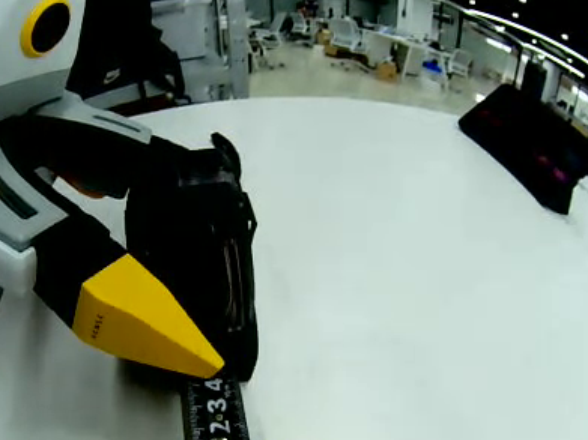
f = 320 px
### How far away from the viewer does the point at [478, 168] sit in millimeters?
Close to 337 mm.

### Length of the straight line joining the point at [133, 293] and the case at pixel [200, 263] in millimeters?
Roughly 29 mm.

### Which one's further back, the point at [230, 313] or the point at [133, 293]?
The point at [230, 313] lies farther out.

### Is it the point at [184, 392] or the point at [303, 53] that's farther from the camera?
That would be the point at [303, 53].

